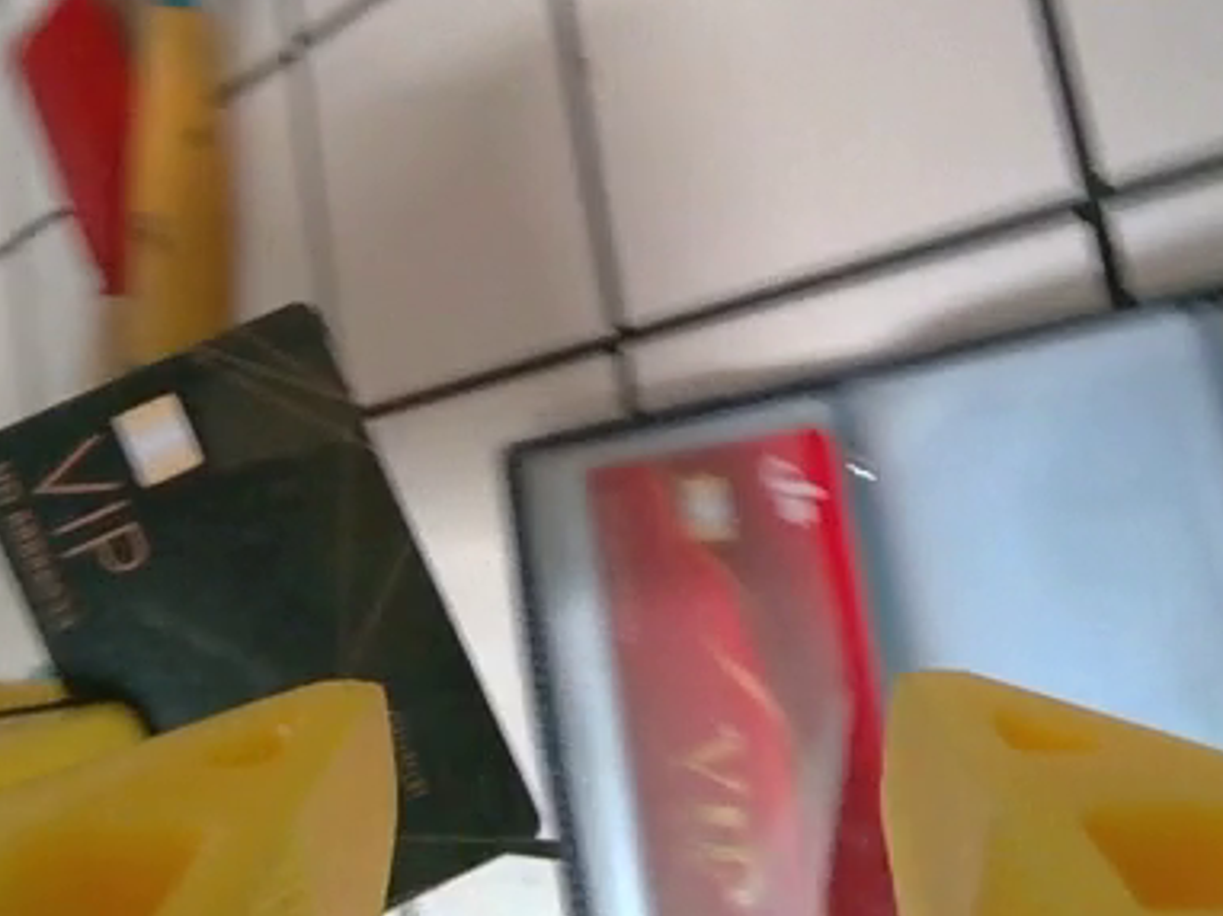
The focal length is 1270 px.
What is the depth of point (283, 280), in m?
0.340
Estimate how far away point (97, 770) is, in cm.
7.5
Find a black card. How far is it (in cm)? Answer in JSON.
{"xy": [244, 578], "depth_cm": 17.9}
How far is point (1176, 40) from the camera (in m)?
0.177
